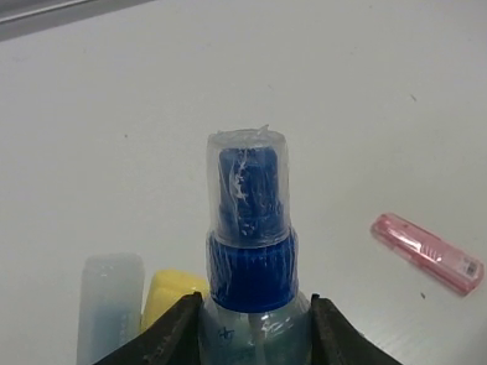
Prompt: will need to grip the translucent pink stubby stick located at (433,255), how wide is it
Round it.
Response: 1 in

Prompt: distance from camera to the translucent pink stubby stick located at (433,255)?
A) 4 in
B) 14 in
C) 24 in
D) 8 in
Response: B)

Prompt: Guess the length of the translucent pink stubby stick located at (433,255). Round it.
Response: 3 in

